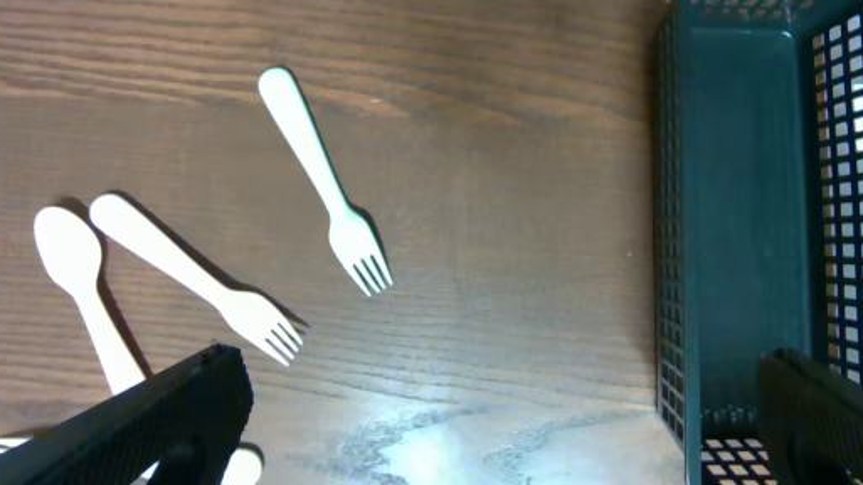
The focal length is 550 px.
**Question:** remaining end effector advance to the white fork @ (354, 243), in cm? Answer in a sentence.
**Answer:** The forward distance from the fingertips along the tool axis to the white fork @ (354, 243) is 22.1 cm.

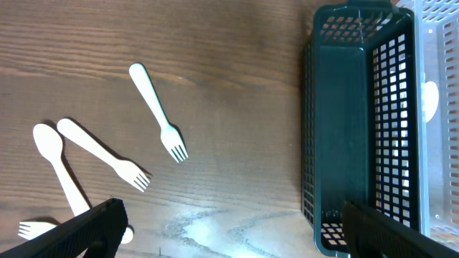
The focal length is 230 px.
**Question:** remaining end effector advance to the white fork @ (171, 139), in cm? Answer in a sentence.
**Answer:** The forward distance from the fingertips along the tool axis to the white fork @ (171, 139) is 22.7 cm.

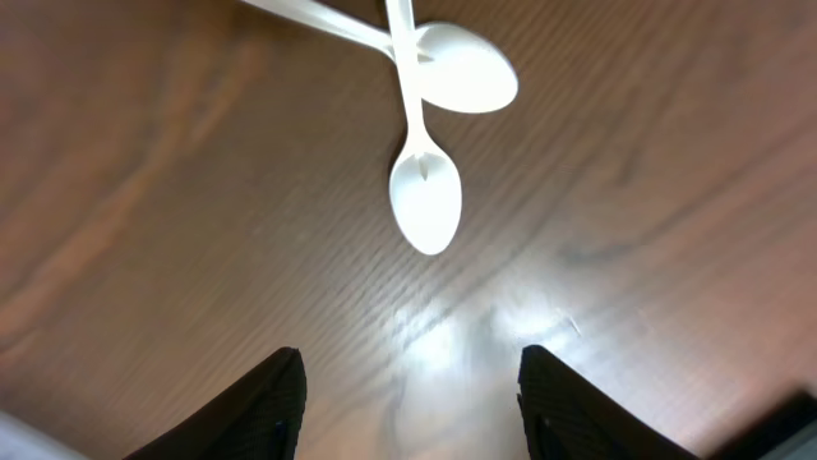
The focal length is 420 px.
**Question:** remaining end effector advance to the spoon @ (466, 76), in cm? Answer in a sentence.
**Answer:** The forward distance from the fingertips along the tool axis to the spoon @ (466, 76) is 14.6 cm.

